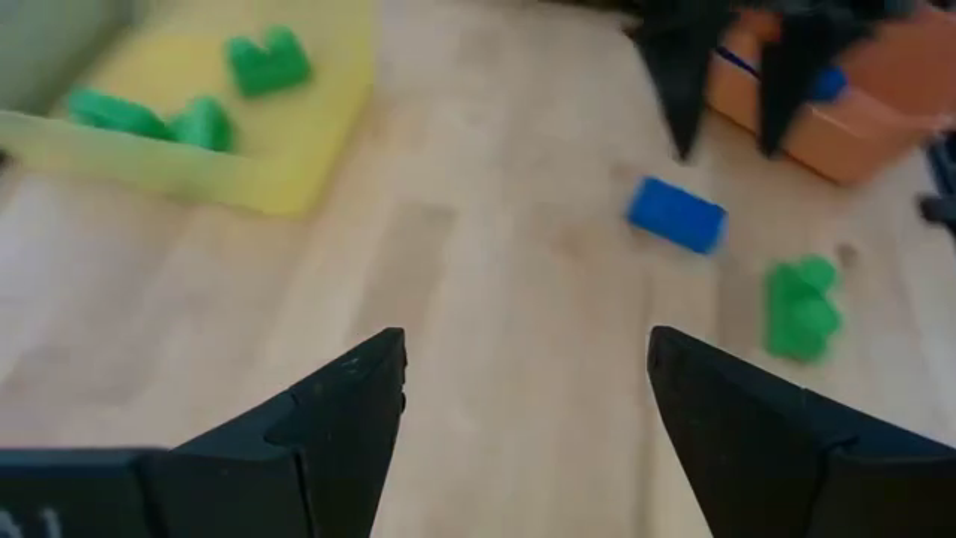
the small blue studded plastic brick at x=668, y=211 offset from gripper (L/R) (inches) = right by 4.7
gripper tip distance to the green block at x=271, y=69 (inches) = 15.0
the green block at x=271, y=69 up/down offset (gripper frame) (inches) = up by 3.1
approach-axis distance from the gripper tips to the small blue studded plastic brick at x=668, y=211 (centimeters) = 23.8
